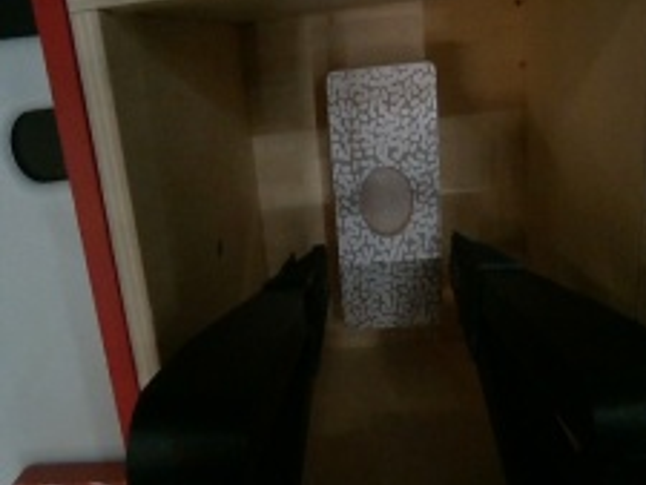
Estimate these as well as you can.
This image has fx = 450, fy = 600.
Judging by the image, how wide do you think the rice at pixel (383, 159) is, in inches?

1.3 inches or so.

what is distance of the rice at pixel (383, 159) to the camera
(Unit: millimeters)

It's 151 millimeters away.

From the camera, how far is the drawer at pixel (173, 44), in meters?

That's 0.115 meters.

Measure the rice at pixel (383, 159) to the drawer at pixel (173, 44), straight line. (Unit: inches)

They're about 2.7 inches apart.

